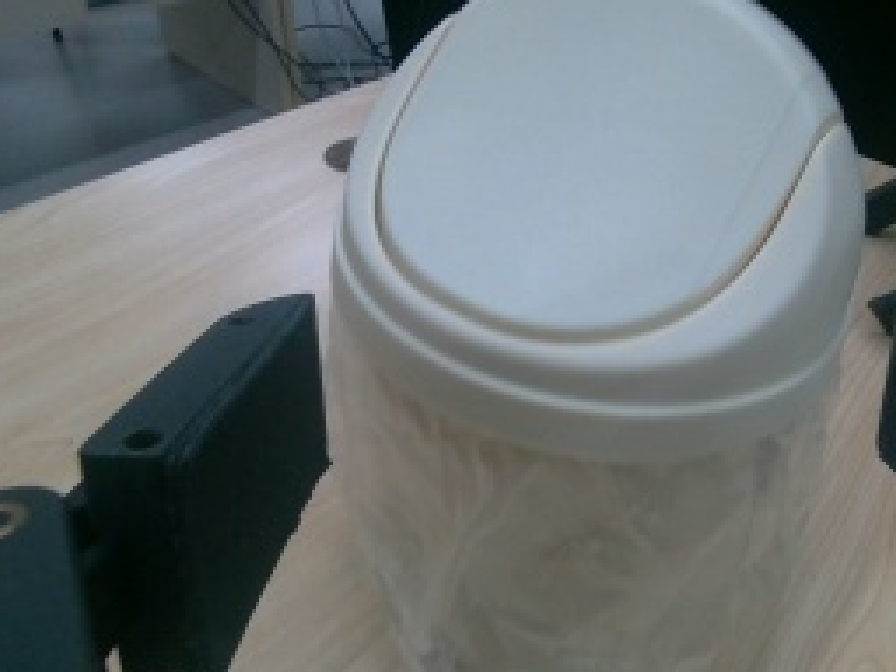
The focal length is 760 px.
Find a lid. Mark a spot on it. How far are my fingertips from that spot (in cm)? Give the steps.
Where the fingertips would meet: at (594, 337), depth: about 11.2 cm
Lid: at (600, 239), depth: about 15.6 cm
Ahead = object depth - fingertip depth = 15.6 - 11.2 = 4.4 cm
Right of the fingertips: about 0.5 cm
Down from the fingertips: about -1.7 cm
Straight-line distance = sqrt(ahead^2 + right^2 + down^2) = sqrt(4.4^2 + 0.5^2 + (-1.7)^2) = 4.7 cm
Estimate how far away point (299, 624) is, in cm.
24.7
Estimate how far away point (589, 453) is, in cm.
15.4
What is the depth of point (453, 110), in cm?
17.8
